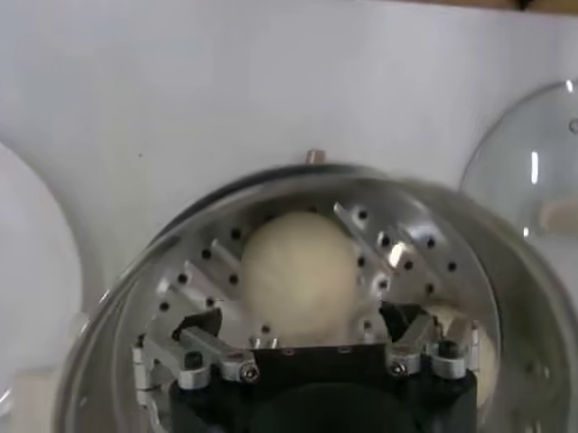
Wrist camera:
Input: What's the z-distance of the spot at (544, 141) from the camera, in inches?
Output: 17.3 in
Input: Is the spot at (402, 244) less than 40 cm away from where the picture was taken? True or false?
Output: True
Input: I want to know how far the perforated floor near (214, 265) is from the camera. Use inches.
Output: 9.8 in
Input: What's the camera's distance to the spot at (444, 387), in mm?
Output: 143 mm
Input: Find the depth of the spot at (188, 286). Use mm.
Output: 252 mm
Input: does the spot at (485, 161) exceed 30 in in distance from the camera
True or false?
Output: False
